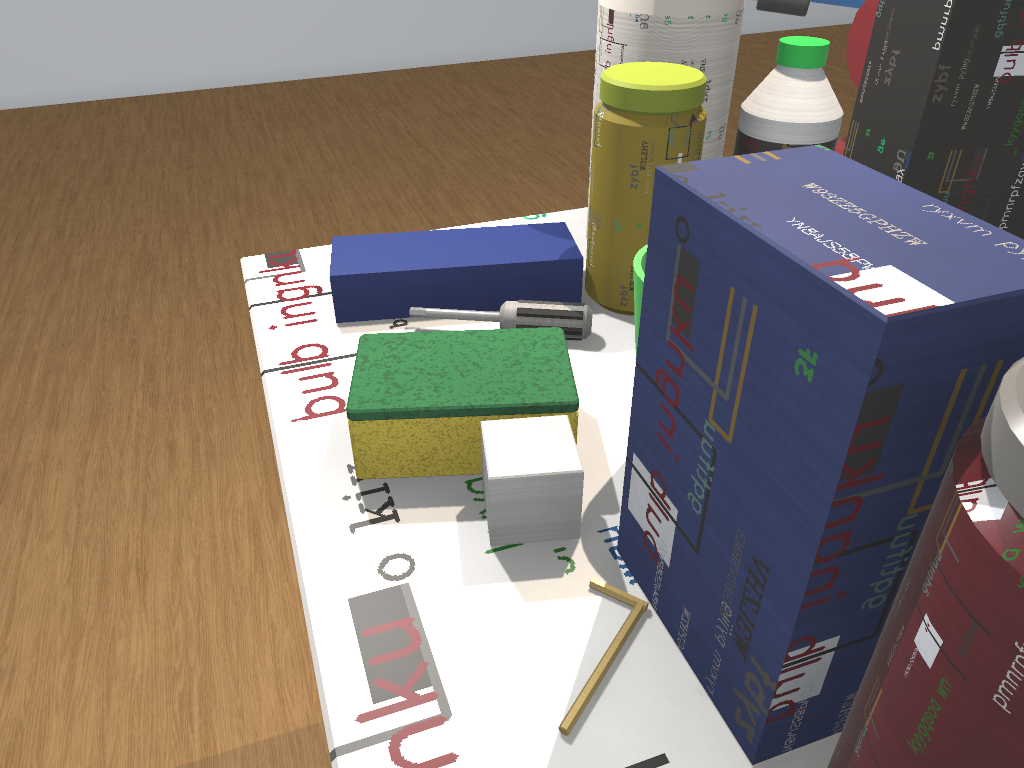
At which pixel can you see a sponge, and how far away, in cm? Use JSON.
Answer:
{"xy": [449, 395], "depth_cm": 34.3}

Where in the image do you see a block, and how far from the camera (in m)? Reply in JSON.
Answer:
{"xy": [453, 270], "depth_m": 0.466}

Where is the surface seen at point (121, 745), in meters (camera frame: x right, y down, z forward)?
(-0.463, 0.429, 0.941)

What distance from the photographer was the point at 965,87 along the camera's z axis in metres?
0.332

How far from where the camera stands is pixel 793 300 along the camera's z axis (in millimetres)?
183

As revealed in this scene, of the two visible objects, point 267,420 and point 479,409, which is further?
point 267,420

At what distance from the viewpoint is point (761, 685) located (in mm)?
231

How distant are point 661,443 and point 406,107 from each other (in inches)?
124.94

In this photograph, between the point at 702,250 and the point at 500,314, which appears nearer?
the point at 702,250

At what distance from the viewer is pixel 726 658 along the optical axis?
248 mm

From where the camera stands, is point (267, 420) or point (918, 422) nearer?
point (918, 422)

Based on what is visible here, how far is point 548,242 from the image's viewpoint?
1.616 ft

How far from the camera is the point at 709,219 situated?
209 millimetres

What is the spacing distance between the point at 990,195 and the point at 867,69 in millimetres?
81

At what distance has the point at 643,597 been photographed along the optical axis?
0.301m

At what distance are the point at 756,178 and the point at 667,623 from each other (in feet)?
0.520

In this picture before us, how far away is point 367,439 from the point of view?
1.123 feet

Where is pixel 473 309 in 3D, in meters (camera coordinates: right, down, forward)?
(-0.023, -0.045, 0.482)
